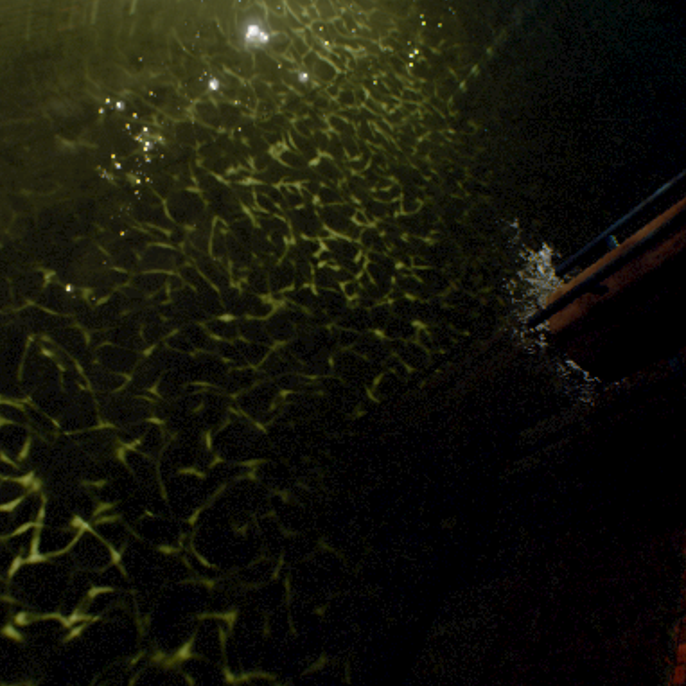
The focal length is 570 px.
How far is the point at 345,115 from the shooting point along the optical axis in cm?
1403

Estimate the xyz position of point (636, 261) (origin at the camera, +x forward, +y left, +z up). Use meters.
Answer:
(5.13, -2.30, 0.63)

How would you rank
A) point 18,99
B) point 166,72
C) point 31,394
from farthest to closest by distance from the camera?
1. point 166,72
2. point 18,99
3. point 31,394

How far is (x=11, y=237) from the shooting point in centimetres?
756

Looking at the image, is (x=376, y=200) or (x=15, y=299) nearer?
(x=15, y=299)

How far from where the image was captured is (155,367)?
802 cm

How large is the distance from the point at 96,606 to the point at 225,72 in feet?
34.1

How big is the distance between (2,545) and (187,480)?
7.67ft

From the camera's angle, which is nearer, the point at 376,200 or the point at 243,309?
the point at 243,309

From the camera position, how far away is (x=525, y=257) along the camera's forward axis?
14.1 meters

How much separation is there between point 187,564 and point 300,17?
13083 mm

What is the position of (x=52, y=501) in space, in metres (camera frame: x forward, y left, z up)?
(6.22, 3.43, -1.88)

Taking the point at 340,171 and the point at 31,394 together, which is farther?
the point at 340,171

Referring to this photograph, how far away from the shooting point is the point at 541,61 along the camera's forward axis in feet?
60.6

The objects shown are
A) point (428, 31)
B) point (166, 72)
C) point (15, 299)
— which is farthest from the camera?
point (428, 31)

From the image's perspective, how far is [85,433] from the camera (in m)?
6.78

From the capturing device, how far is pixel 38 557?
590cm

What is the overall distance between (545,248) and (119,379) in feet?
35.1

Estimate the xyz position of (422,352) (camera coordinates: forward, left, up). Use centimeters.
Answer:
(1074, -135, -22)

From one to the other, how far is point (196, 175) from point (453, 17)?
12057 mm

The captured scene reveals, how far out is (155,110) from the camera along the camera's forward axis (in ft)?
33.9

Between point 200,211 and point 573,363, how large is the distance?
6.77 meters

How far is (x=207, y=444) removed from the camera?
7.79m
